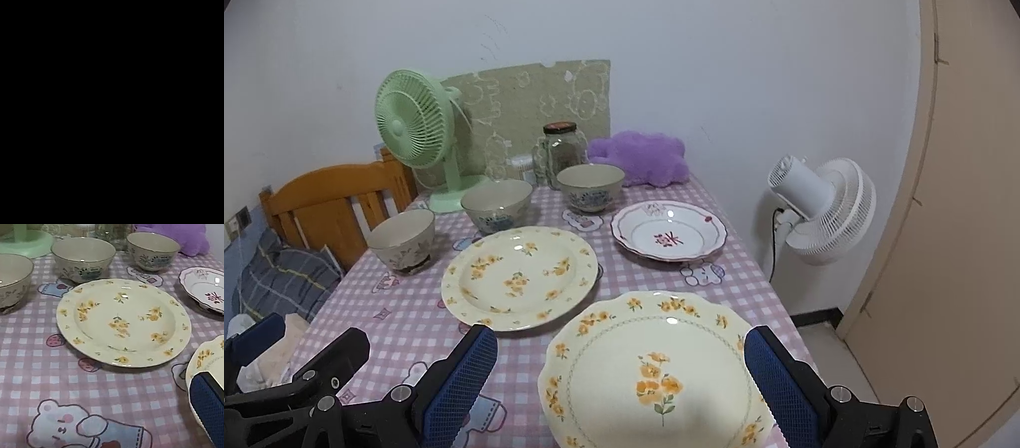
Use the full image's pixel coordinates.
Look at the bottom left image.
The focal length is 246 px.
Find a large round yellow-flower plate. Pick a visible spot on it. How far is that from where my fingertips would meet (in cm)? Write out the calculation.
Where the fingertips would meet: at (85, 364), depth ≈ 13.1 cm
Large round yellow-flower plate: at (123, 321), depth ≈ 39.3 cm
Ahead = object depth − fingertip depth = 39.3 − 13.1 = 26.2 cm
Right of the fingertips ≈ 6.0 cm
Down from the fingertips ≈ 0.1 cm
Distance = √(ahead² + right² + down²) = √(26.2² + 6.0² + 0.1²) = 26.9 cm
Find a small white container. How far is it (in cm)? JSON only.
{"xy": [85, 226], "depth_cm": 61.1}
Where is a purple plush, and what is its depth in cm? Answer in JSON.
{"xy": [175, 228], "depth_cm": 62.2}
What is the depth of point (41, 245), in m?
0.61
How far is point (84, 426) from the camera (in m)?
0.25
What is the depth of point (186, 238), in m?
0.62
